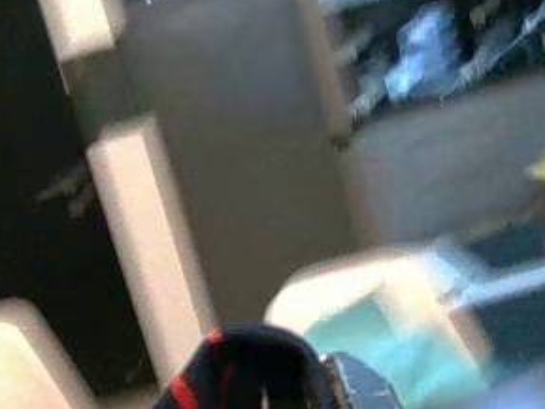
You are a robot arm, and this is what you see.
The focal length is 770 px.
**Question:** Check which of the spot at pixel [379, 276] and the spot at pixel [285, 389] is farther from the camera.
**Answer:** The spot at pixel [379, 276].

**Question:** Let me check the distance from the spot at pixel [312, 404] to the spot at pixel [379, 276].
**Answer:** About 107.8 cm.

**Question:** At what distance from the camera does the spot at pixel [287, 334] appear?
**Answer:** About 9.3 cm.

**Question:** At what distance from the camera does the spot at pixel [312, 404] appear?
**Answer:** About 8.5 cm.

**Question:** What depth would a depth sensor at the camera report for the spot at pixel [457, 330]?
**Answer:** About 108.1 cm.

